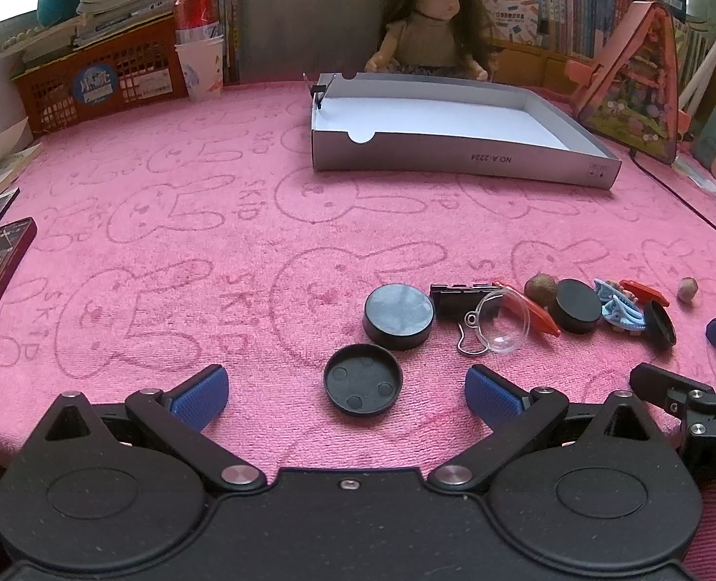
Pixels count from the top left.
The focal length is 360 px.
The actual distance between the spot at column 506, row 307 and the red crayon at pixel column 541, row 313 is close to 2.0 cm.
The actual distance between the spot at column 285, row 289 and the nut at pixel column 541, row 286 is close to 13.9 cm.
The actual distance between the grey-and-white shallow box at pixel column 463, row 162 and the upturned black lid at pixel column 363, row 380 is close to 21.1 cm.
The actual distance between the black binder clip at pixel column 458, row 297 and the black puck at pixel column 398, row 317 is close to 3.2 cm.
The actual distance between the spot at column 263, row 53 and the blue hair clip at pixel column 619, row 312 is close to 59.1 cm.
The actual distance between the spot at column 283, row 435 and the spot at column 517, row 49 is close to 69.2 cm.
